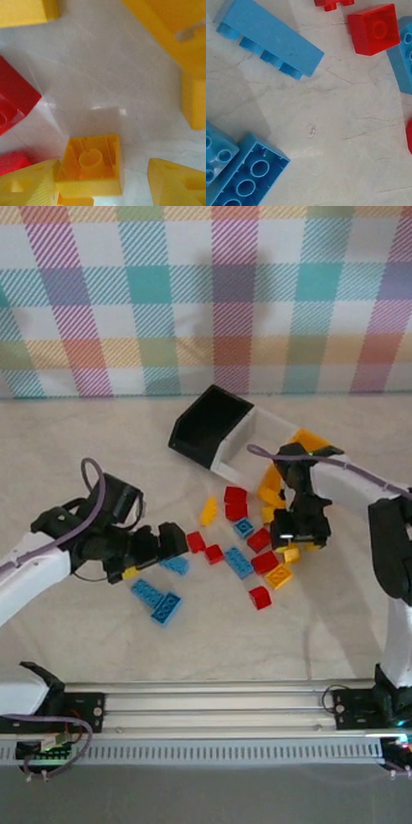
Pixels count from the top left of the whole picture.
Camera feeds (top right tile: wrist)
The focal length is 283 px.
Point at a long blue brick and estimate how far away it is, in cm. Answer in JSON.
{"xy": [268, 35], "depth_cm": 16.4}
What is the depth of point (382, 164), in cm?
28.4
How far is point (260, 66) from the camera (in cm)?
19.8
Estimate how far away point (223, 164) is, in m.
0.182
